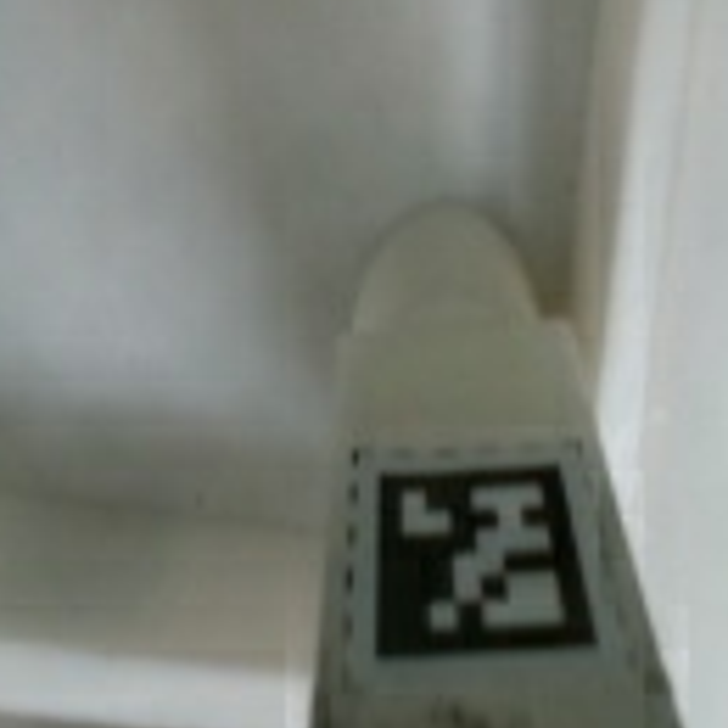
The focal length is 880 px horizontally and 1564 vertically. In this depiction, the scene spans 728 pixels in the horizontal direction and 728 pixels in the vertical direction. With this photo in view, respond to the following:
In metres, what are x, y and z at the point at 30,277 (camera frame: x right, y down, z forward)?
(-0.051, -0.008, 0.142)

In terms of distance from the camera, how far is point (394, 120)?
0.136 metres

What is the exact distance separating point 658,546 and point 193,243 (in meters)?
0.075

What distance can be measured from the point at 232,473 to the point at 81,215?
1.28 inches

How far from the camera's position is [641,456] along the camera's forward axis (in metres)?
0.119

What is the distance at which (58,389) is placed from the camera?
145 millimetres

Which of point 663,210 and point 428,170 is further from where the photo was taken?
point 428,170

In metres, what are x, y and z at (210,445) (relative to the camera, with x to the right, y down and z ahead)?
(-0.025, 0.007, 0.147)

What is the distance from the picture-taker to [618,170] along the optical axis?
0.114m

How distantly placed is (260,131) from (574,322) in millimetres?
51

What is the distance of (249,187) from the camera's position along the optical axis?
0.453 ft

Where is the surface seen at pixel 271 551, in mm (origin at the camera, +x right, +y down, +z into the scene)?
(-15, 17, 145)

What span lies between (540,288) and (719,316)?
0.104 ft

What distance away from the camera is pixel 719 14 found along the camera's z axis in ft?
0.350

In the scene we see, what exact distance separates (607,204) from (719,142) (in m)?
0.015

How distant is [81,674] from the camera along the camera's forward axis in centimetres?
12.8

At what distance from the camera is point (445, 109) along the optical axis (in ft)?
0.443

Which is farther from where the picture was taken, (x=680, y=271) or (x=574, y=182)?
(x=574, y=182)

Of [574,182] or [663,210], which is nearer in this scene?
[663,210]

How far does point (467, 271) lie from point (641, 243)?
25 mm

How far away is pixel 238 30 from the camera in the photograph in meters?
0.133
